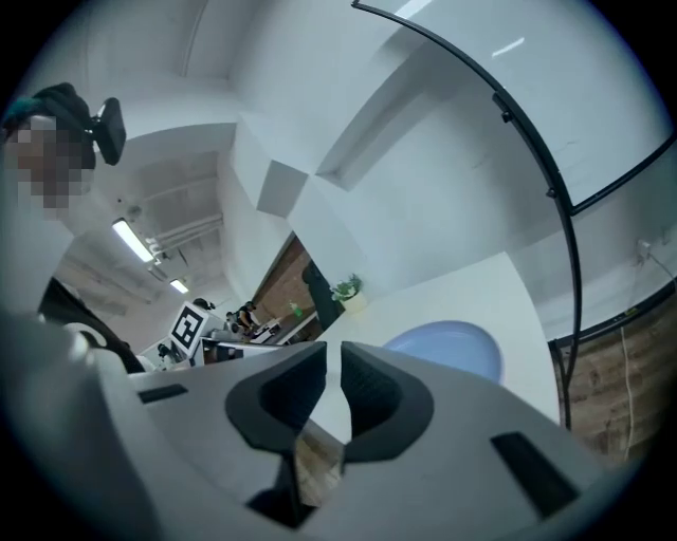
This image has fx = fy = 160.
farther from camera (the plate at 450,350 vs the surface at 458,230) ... surface at 458,230
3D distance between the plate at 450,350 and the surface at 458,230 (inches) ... 22.0
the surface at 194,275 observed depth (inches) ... 144.9
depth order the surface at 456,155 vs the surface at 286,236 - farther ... surface at 286,236
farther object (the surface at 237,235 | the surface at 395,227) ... surface at 237,235
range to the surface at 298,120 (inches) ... 26.5
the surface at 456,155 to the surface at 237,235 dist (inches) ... 101.7
